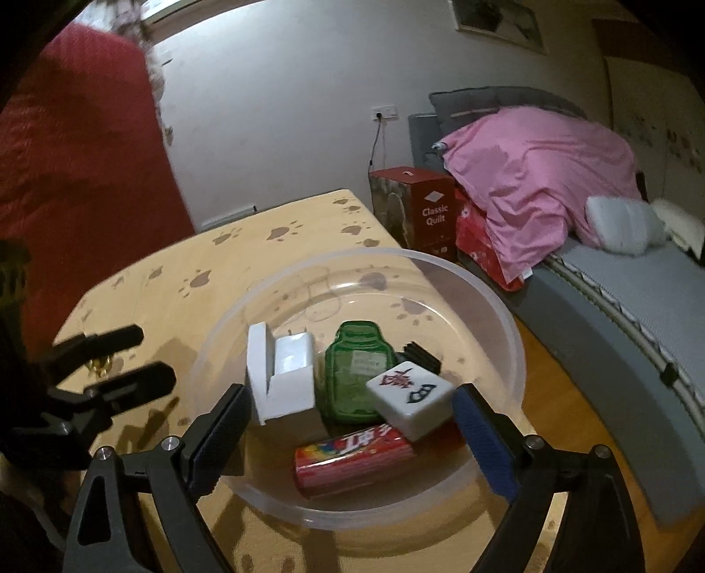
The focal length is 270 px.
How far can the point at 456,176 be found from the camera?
4.065 ft

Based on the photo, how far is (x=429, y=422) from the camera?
0.11m

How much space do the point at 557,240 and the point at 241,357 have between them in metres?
1.06

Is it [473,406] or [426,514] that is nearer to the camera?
[473,406]

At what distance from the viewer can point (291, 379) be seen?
0.519ft

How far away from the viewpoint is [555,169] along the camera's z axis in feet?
2.38

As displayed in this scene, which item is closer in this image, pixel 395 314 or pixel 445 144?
pixel 395 314

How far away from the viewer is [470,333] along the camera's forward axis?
0.647 ft

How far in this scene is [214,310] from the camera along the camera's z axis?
0.28 m

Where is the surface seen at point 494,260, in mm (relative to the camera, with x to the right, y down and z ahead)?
(651, -234, 1132)

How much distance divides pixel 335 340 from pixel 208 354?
10.2 centimetres

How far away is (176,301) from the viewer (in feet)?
1.05

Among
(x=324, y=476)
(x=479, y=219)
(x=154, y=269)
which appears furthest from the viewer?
(x=479, y=219)

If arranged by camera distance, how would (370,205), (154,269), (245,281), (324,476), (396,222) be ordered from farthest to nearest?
1. (370,205)
2. (396,222)
3. (154,269)
4. (245,281)
5. (324,476)

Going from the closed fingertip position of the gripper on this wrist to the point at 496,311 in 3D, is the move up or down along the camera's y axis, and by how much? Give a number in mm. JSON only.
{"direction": "up", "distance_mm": 36}

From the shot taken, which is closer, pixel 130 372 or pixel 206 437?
pixel 206 437

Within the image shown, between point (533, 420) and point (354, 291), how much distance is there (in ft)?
2.85

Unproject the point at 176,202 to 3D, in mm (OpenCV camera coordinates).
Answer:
(-1072, -654, 1297)

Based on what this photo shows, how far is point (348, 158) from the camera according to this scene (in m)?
1.55

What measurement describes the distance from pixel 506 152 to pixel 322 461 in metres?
1.23

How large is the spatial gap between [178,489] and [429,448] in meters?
0.11

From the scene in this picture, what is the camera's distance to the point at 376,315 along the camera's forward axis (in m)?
0.24

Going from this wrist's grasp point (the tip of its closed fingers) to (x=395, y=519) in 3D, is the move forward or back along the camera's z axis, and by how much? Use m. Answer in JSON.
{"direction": "back", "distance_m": 0.039}

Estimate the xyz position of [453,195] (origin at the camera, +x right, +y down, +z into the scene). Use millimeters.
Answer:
(522, -605, 1268)

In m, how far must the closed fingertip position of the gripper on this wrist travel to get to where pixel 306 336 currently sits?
0.08

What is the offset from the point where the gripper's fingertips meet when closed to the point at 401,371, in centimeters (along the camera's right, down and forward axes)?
(2.4, -0.5, 1.0)

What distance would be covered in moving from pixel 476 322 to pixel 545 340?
1.01 m
